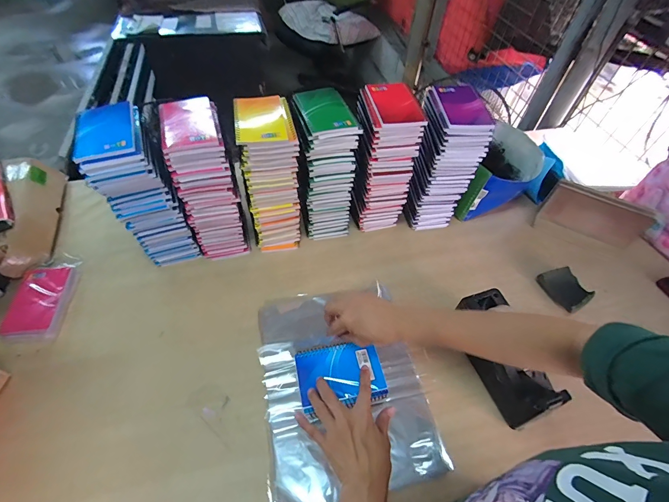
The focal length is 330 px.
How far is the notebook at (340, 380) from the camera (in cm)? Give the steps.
Opposite edges: (299, 388), (383, 370)
True size ≈ 13.6 cm
Size in the image = √((383 - 299)² + (388 - 370)²) = 86 px
Depth = focal length · true size / size in the image = 330 · 13.6 / 86 = 52.2 cm
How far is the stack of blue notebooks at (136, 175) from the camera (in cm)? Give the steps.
Opposite edges: (94, 108), (162, 265)
True size ≈ 32.2 cm
Size in the image = √((162 - 94)² + (265 - 108)²) = 171 px
Depth = focal length · true size / size in the image = 330 · 32.2 / 171 = 62.1 cm
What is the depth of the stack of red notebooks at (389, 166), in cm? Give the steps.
Opposite edges: (393, 83), (385, 228)
True size ≈ 30.5 cm
Size in the image = √((393 - 385)² + (228 - 83)²) = 145 px
Depth = focal length · true size / size in the image = 330 · 30.5 / 145 = 69.4 cm
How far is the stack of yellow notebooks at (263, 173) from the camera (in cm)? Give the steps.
Opposite edges: (261, 97), (282, 250)
True size ≈ 30.6 cm
Size in the image = √((282 - 261)² + (250 - 97)²) = 154 px
Depth = focal length · true size / size in the image = 330 · 30.6 / 154 = 65.6 cm
